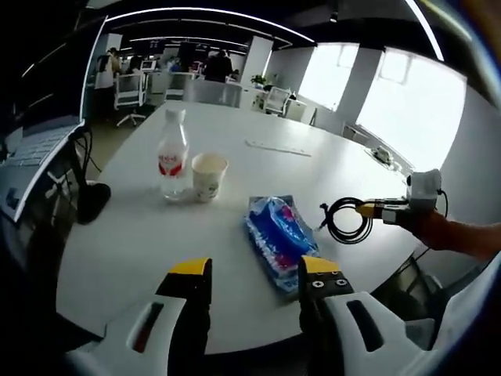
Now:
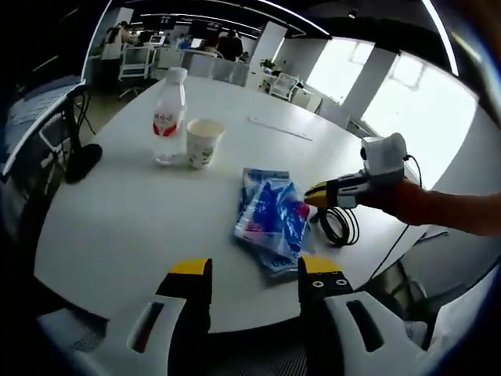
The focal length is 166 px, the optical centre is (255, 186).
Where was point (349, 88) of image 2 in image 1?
[341, 94]
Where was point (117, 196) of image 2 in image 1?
[131, 235]
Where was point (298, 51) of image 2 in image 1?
[287, 62]
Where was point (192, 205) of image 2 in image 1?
[204, 239]
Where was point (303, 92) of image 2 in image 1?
[296, 104]
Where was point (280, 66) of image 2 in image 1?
[271, 80]
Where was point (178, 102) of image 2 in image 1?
[180, 142]
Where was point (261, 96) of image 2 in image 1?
[256, 116]
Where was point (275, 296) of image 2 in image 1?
[290, 313]
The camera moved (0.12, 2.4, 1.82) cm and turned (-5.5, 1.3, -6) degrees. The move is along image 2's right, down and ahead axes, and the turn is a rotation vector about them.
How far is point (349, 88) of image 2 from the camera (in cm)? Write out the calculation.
Match in image 1: (341, 94)
Lens distortion: too large to triangulate
Estimated depth ≈ 259.1 cm
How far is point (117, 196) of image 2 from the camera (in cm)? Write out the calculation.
Match in image 1: (131, 235)
Lens distortion: too large to triangulate
Estimated depth ≈ 19.4 cm
